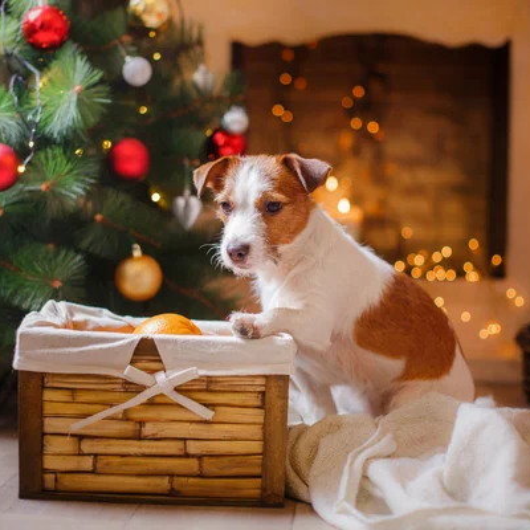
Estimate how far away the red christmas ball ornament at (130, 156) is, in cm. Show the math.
Edges: (130, 137), (131, 180)
Real size ≈ 13.9 cm
Size in pixels = √((131 - 130)² + (180 - 137)²) = 43 px
Focal length ≈ 740 px
Distance = focal length · real size / size in pixels = 740 · 13.9 / 43 = 239.2 cm
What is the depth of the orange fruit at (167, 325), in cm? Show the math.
Edges: (134, 330), (201, 330)
Real size ≈ 17.3 cm
Size in pixels = 201 - 134 = 67 px
Distance = focal length · real size / size in pixels = 740 · 17.3 / 67 = 191.1 cm
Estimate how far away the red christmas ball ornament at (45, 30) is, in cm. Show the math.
Edges: (21, 27), (69, 27)
Real size ≈ 14.7 cm
Size in pixels = 69 - 21 = 48 px
Distance = focal length · real size / size in pixels = 740 · 14.7 / 48 = 226.6 cm
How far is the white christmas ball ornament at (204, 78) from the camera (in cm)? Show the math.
Edges: (203, 63), (203, 92)
Real size ≈ 10.4 cm
Size in pixels = 92 - 63 = 29 px
Distance = focal length · real size / size in pixels = 740 · 10.4 / 29 = 265.4 cm
